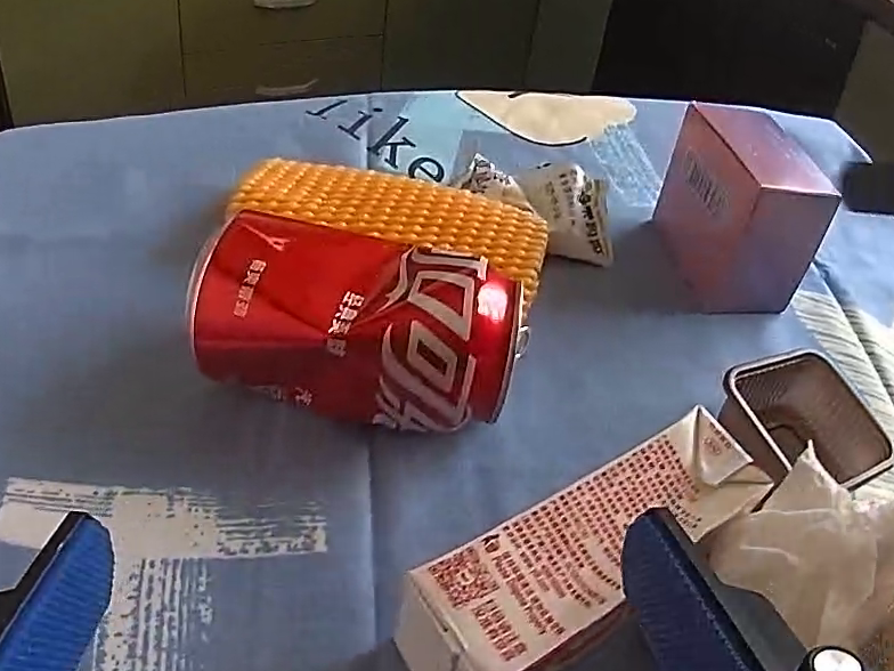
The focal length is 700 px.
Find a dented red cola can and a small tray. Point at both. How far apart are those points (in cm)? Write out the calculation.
Dented red cola can: pixel (342, 324), depth: about 22.3 cm
Small tray: pixel (793, 402), depth: about 26.7 cm
Difference across the image: about 19.9 cm
Depth difference = 26.7 - 22.3 = 4.4 cm
Straight-line distance = sqrt(difference across the image^2 + depth difference^2) = sqrt(19.9^2 + 4.4^2) = 20.4 cm
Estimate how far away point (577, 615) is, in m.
0.159
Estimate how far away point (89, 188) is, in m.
0.336
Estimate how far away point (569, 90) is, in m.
1.531
